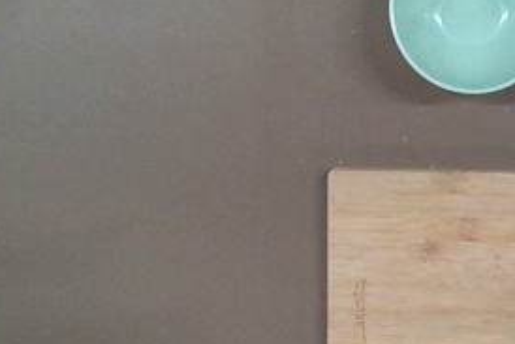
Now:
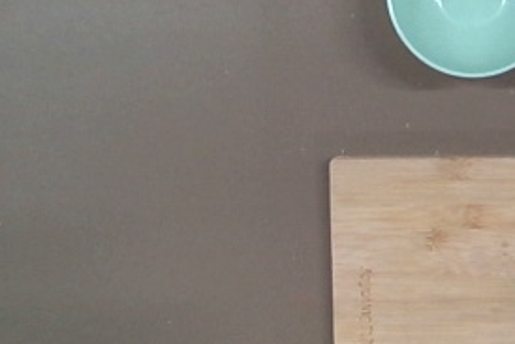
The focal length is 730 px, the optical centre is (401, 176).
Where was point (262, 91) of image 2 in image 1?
[263, 102]
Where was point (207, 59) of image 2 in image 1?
[210, 69]
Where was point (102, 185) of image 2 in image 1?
[101, 191]
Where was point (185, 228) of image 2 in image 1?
[182, 235]
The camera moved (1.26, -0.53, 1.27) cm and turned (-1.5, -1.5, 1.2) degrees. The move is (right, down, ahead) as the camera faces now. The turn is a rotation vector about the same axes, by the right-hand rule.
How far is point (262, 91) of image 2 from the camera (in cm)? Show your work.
Same point in image 1: (263, 102)
Lens distortion: small
With the camera's turn undone = (263, 102) rotated by (1.5, 1.5, -1.2) degrees = (281, 86)
Shift in x = 281 − 262 = 19 px
Pixels from centre = 281 − 401 = -120 px
Depth = (focal length × move right − pixels from centre × move ahead) / shift = (730 × 1.26 − (-120) × 1.27) / 19 = (919.8 − (-152.4)) / 19 = 1072.2 / 19 = 56.4 cm
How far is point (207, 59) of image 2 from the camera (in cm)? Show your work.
Same point in image 1: (210, 69)
Lens distortion: small
With the camera's turn undone = (210, 69) rotated by (1.5, 1.5, -1.2) degrees = (227, 54)
Shift in x = 227 − 207 = 20 px
Pixels from centre = 227 − 401 = -174 px
Depth = (focal length × move right − pixels from centre × move ahead) / shift = (730 × 1.26 − (-174) × 1.27) / 20 = (919.8 − (-220.98)) / 20 = 1140.78 / 20 = 57.0 cm
